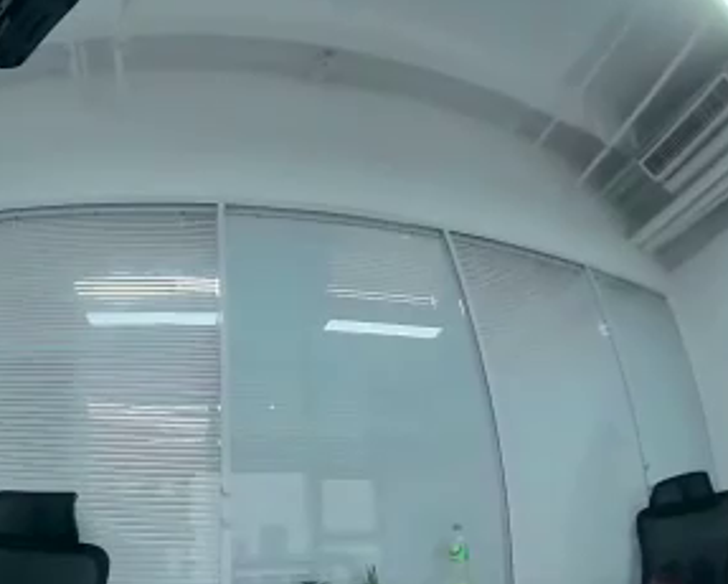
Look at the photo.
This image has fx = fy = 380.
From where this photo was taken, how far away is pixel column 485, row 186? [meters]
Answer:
approx. 2.5 m
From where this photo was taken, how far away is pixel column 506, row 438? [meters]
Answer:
approx. 1.6 m
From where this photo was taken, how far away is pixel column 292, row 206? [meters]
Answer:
approx. 1.8 m
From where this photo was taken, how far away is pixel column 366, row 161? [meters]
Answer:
approx. 2.2 m
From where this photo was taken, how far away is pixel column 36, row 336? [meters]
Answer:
approx. 1.0 m
